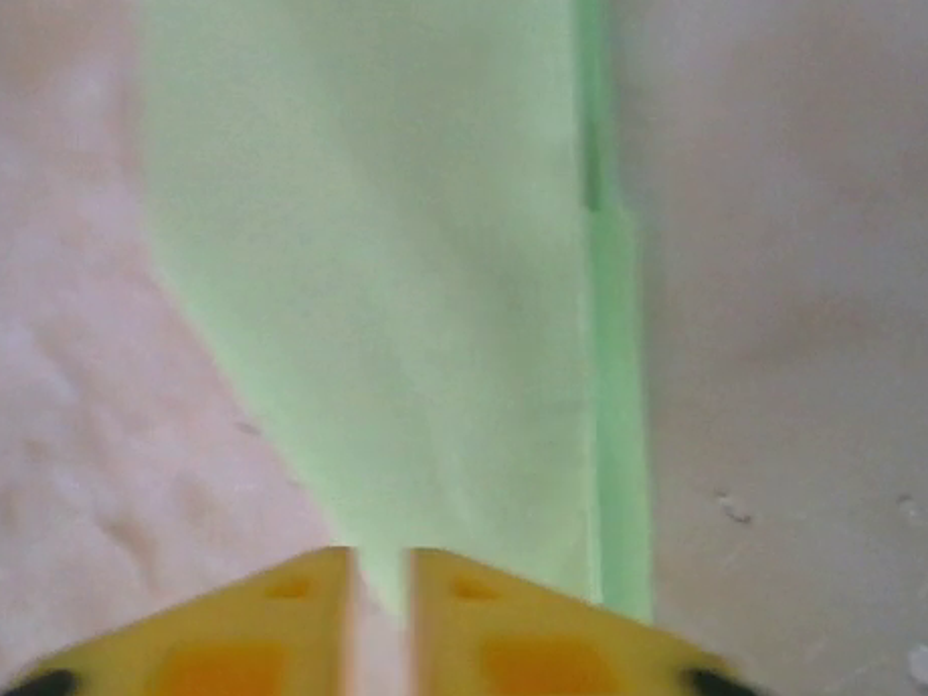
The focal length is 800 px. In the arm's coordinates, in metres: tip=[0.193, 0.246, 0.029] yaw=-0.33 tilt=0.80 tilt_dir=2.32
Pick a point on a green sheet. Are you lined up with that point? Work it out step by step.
Green sheet: pixel (366, 138)
Going straight down, the gripper lands at: (496, 527)
Offset right in the image ≈ -0.023 m
Offset up in the image ≈ 0.055 m
Image right, in the arm's axes = (cos(yaw), sin(yaw)) = (cos(-0.33), sin(-0.33)) = (0.946, -0.324)
Image up, in the arm's axes = (-sin(yaw), cos(yaw)) = (0.324, 0.946)
Move = offset right · image right + offset up · image up = -0.023 · (0.946, -0.324) + 0.055 · (0.324, 0.946) = (-0.004, 0.059) m
Target = tip + move = (0.193, 0.246) + (-0.004, 0.059) = (0.189, 0.305) m
Distance to move = √((-0.004)² + 0.059²) = 0.059 m
Lined up (within 0.02 m)? 0.059 ≥ 0.02, so no
